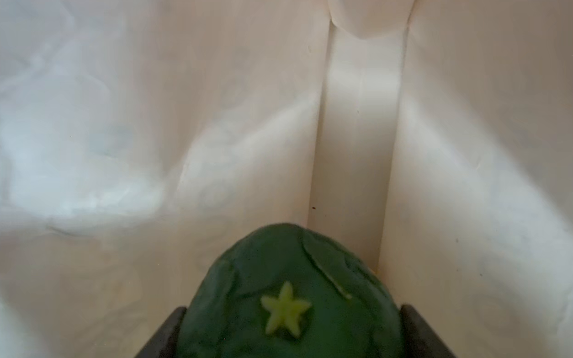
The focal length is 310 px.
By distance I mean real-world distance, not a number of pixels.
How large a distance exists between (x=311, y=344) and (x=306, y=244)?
0.025 m

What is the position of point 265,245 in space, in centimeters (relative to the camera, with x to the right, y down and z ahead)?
(-0.6, 1.7, 8.7)

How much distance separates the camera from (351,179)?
0.265m

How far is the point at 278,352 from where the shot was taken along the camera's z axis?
0.070 metres

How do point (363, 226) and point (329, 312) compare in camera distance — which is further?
point (363, 226)

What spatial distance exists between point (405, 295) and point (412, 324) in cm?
15.8

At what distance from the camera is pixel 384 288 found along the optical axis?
3.53 inches

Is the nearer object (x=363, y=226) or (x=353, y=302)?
(x=353, y=302)

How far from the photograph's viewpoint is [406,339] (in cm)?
8.4

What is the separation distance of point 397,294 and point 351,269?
172mm

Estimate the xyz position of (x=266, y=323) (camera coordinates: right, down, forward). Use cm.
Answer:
(-0.5, 3.1, 7.4)

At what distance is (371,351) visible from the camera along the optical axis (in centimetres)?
7.2

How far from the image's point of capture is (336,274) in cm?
8.3

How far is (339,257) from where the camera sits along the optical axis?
9.0cm

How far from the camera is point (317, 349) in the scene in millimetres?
70

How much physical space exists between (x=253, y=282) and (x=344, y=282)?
2.3 cm

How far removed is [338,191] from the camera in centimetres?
26.9

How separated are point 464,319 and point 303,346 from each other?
152 mm

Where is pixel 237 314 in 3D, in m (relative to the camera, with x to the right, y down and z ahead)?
(-0.012, 0.030, 0.076)

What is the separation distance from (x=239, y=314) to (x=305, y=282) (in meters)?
0.017
